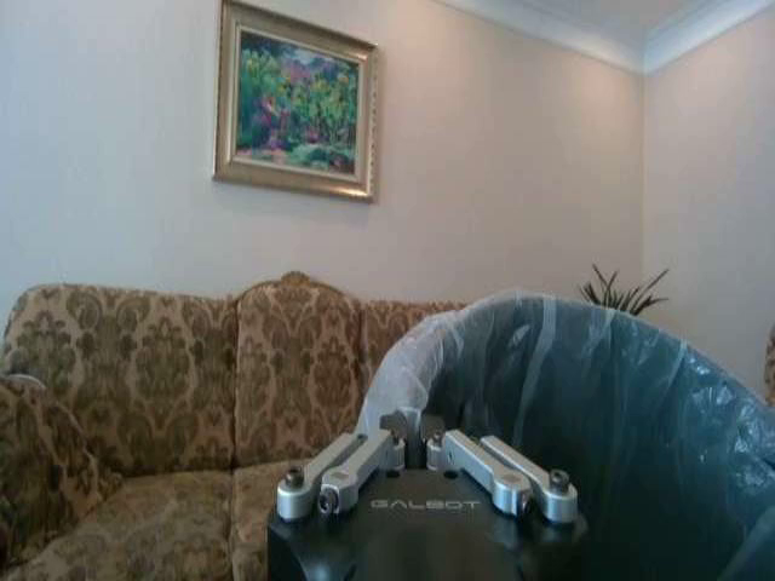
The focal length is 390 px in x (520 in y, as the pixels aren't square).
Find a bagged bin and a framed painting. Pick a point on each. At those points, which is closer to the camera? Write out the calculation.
Bagged bin: at (662, 442), depth ≈ 27.2 cm
Framed painting: at (297, 81), depth ≈ 197.0 cm
Compare the depths: 27.2 < 197.0
Closer to the camera: bagged bin
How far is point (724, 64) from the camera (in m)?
2.494
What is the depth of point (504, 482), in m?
0.144
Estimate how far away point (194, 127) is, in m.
1.803
